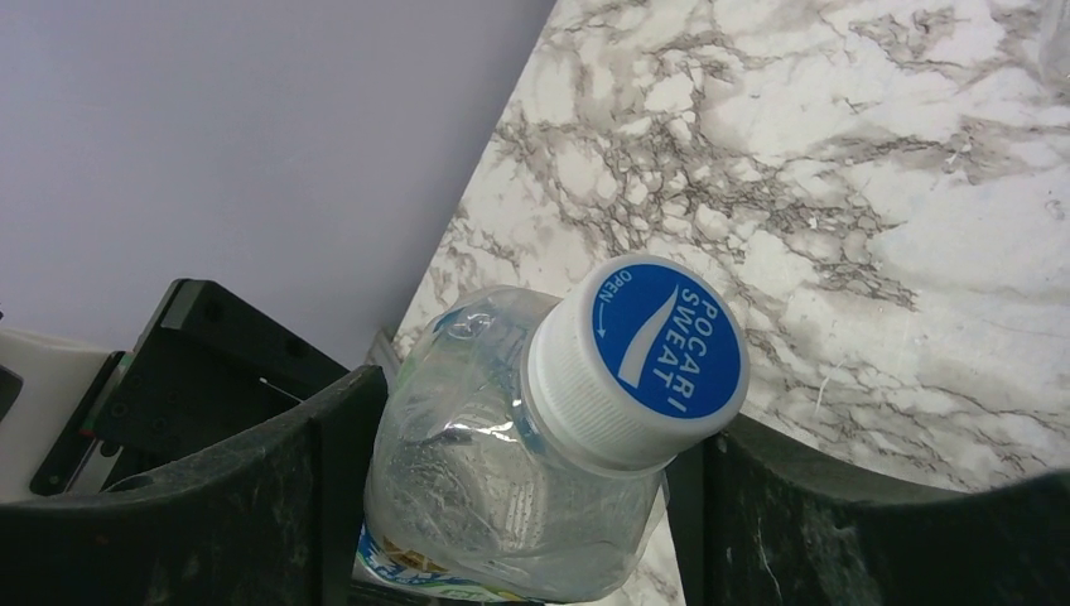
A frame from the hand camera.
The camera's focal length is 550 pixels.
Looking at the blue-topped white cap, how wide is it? 38 mm
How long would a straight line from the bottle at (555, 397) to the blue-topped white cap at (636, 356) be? 15 mm
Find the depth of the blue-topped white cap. 86 mm
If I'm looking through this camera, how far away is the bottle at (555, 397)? 92 mm
